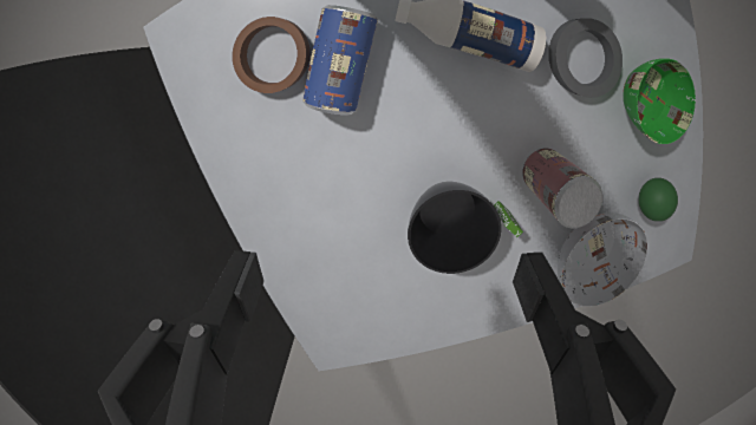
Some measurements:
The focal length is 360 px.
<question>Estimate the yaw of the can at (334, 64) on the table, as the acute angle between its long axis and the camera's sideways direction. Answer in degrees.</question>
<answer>Approx. 77°.</answer>
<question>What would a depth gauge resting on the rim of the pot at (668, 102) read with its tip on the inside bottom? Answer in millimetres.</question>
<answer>Approx. 54mm.</answer>
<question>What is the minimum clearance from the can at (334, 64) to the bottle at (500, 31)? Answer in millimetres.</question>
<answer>Approx. 20mm.</answer>
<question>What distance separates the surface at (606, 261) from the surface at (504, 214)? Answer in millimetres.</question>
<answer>Approx. 250mm.</answer>
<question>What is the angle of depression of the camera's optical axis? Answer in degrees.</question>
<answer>Approx. 64°.</answer>
